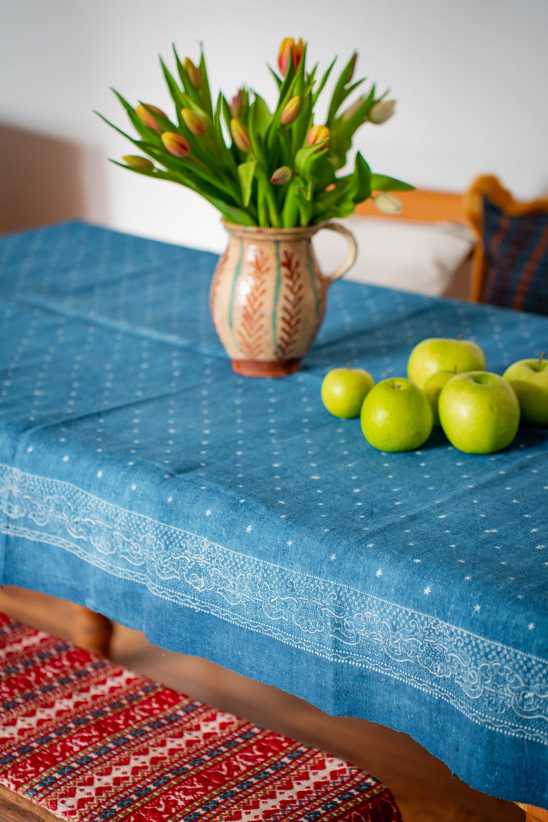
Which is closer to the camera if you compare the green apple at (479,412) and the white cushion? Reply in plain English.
The green apple is in front.

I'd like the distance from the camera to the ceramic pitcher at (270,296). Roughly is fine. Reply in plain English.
It's roughly 5 feet from the lens.

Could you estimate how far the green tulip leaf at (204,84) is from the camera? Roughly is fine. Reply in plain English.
5 feet, roughly.

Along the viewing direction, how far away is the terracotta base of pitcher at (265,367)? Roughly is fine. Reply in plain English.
About 5 feet from the camera.

